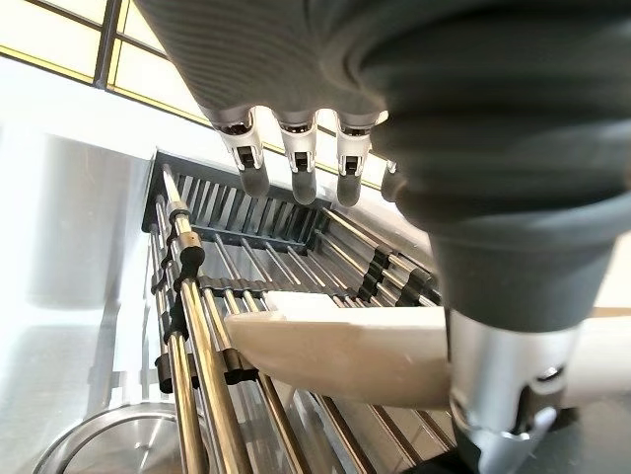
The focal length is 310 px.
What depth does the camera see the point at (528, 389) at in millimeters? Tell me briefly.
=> Somewhere near 67mm.
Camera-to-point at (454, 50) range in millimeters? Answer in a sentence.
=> It's about 46mm away.
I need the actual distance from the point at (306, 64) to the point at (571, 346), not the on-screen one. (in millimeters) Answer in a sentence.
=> I get 85mm.
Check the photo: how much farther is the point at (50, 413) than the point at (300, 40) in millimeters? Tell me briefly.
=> by 239mm
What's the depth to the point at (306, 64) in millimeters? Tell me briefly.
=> 74mm.
